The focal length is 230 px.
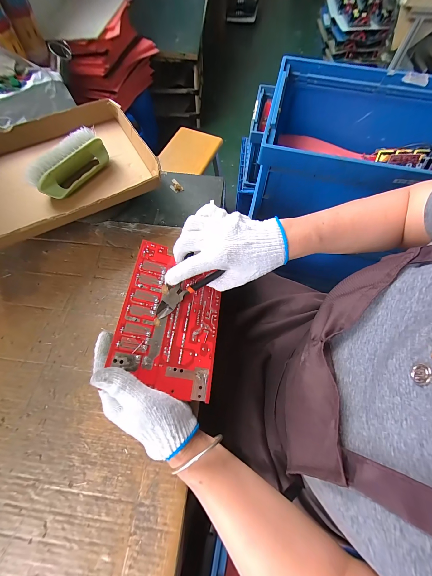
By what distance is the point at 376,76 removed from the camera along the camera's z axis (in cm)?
57.3

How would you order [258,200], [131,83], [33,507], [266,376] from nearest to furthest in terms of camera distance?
1. [33,507]
2. [266,376]
3. [258,200]
4. [131,83]

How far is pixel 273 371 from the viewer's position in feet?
1.393

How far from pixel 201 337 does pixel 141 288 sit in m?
0.105

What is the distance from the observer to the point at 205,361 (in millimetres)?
301

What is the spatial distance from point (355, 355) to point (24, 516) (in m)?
0.398

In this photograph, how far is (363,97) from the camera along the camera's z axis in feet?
2.028

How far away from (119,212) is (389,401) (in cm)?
47.9

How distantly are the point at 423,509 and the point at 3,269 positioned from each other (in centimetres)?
56.0

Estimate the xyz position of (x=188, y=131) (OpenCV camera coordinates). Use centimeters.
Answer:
(-12.5, -70.1, 102.6)

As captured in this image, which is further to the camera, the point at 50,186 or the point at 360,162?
the point at 360,162

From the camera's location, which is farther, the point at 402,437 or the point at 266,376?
the point at 266,376

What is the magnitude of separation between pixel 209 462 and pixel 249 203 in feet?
3.558

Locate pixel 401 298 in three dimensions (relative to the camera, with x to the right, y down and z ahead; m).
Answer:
(0.158, 0.009, 0.195)

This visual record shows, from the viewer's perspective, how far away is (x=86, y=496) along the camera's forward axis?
0.879ft

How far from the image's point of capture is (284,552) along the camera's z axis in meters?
0.209

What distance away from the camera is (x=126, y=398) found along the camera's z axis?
23.5 cm

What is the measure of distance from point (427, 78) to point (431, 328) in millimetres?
745

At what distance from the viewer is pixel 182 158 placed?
1.081 metres

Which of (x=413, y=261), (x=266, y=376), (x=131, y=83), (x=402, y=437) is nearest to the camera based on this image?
(x=402, y=437)

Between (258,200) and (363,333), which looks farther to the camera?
(258,200)

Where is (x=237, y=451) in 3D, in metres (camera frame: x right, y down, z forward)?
(0.036, 0.267, 0.375)

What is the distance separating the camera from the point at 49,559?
0.245 metres
